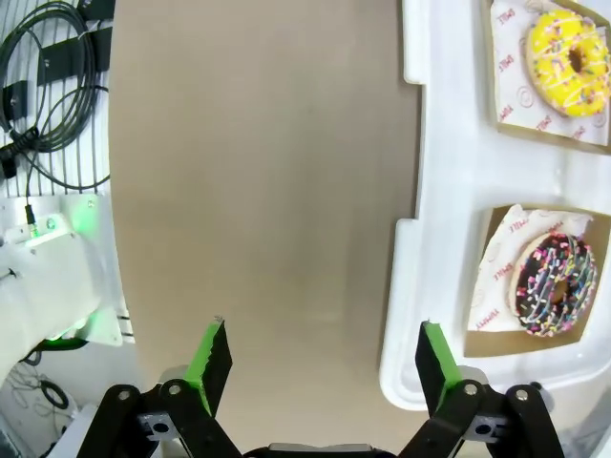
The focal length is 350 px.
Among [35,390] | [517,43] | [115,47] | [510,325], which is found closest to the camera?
[517,43]

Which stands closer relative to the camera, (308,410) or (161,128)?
(161,128)

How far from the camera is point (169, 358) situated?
12.53 inches

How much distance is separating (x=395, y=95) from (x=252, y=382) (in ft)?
0.951

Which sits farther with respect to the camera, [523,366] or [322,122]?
[523,366]

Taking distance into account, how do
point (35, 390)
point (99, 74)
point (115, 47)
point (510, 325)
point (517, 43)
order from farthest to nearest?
point (35, 390)
point (99, 74)
point (510, 325)
point (115, 47)
point (517, 43)

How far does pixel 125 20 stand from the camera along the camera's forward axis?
0.756 ft

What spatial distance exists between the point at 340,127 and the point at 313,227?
81 millimetres

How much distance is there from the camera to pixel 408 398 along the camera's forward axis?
0.296 m

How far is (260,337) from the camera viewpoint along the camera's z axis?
306mm

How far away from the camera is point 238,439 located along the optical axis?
34.8 cm

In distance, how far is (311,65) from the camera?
241 mm

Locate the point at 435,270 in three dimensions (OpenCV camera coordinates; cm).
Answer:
(10.7, 2.7, 27.3)

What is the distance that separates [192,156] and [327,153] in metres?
0.108

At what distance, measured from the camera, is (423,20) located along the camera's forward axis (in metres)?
0.203

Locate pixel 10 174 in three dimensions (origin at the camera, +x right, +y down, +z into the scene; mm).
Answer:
(-454, -98, 384)

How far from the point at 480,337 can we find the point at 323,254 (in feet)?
0.552

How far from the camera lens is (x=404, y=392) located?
0.295 m

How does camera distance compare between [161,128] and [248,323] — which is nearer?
[161,128]

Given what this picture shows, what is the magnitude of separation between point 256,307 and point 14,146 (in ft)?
1.459

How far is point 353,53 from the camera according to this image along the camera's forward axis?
0.237 meters

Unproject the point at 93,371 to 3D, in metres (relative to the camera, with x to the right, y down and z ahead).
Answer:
(-1.030, 0.647, 1.366)

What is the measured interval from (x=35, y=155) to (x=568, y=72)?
2.140 feet
